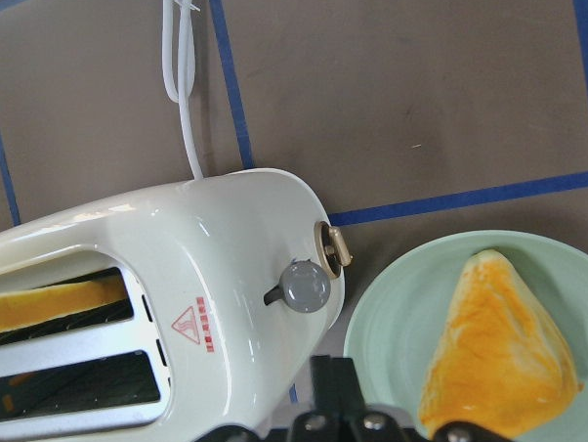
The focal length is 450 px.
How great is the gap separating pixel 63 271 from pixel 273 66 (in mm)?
205

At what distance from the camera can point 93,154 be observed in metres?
0.394

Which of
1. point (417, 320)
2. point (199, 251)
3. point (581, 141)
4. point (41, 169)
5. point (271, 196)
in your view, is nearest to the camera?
point (199, 251)

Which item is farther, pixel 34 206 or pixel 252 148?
pixel 34 206

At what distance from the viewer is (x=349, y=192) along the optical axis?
332 millimetres

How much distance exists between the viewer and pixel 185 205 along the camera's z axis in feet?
0.656

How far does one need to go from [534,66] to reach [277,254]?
0.674ft

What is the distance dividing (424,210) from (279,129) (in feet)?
0.397

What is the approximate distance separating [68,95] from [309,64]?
8.48 inches

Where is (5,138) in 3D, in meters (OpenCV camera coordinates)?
(-0.267, -0.077, 0.422)

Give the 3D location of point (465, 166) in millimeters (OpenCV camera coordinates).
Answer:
(115, -37, 305)

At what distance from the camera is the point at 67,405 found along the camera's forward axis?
0.854 ft

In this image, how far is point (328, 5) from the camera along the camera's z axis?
317mm

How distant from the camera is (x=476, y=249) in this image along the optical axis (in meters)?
0.298

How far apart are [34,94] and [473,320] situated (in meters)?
0.402

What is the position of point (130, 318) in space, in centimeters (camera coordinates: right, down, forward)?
(-7.7, 4.6, 21.4)

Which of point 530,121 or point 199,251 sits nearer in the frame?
point 199,251

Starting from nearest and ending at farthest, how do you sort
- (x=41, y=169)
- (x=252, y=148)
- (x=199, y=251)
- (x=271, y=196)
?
1. (x=199, y=251)
2. (x=271, y=196)
3. (x=252, y=148)
4. (x=41, y=169)

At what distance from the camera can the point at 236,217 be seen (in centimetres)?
21.3

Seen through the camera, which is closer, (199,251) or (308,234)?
(199,251)

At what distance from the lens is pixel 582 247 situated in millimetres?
291

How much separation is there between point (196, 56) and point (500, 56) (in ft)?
0.713

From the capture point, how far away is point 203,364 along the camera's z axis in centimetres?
19.9
